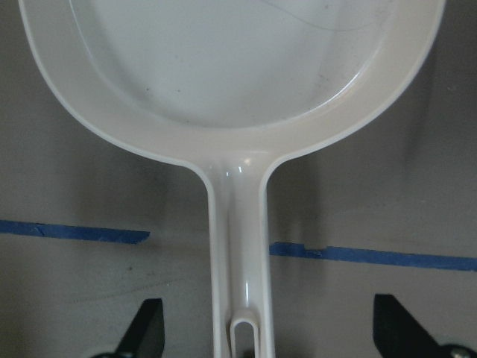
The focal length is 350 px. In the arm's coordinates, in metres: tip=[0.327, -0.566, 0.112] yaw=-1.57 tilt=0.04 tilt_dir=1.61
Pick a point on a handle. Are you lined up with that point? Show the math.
Handle: at (235, 186)
Where the gripper would land: (263, 267)
Error right in the image: about -0.016 m
Error up in the image: about 0.048 m
Image right, in the arm's axes = (cos(yaw), sin(yaw)) = (cos(-1.57), sin(-1.57)) = (0.001, -1.000)
Image up, in the arm's axes = (-sin(yaw), cos(yaw)) = (1.000, 0.001)
Move = error right * image right + error up * image up = -0.016 * (0.001, -1.000) + 0.048 * (1.000, 0.001) = (0.048, 0.016) m
New position = tip + move = (0.327, -0.566) + (0.048, 0.016) = (0.375, -0.550) m
Length of the move = sqrt(0.048^2 + 0.016^2) = 0.051 m
Lined up (within 0.02 m)? 0.051 >= 0.02, so no
